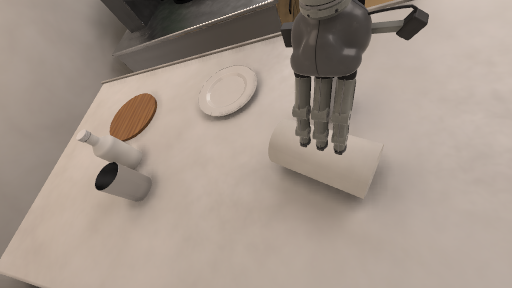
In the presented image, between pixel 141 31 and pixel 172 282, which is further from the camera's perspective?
pixel 141 31

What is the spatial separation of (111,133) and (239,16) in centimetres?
97.0

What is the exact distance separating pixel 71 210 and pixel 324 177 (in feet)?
3.423

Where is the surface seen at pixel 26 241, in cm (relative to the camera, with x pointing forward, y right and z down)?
(90.7, -98.5, 41.9)

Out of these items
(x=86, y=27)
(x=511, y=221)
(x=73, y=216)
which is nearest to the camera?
(x=511, y=221)

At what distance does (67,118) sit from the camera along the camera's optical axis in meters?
1.483

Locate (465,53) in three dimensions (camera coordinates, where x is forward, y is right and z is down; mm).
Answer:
(586, 581, -251)

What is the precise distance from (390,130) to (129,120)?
1083 mm

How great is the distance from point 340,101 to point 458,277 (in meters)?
0.414

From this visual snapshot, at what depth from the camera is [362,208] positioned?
50.2 centimetres

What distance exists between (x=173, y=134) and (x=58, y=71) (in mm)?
1252

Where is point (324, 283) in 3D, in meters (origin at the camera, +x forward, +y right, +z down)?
(0.462, 0.150, 0.305)

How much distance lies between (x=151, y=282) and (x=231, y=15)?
133.7 centimetres

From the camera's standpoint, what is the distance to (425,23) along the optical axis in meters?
0.222

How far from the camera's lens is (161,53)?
1.597 m

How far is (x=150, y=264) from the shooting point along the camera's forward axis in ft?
2.095

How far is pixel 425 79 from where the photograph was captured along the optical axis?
593 millimetres

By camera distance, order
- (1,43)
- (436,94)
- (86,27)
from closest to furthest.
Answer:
(436,94) < (1,43) < (86,27)

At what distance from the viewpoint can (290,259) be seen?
507 mm

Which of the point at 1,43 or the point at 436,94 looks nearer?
the point at 436,94

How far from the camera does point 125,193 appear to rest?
714 millimetres

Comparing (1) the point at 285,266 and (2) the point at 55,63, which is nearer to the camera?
(1) the point at 285,266

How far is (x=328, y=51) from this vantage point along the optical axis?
9.64 inches
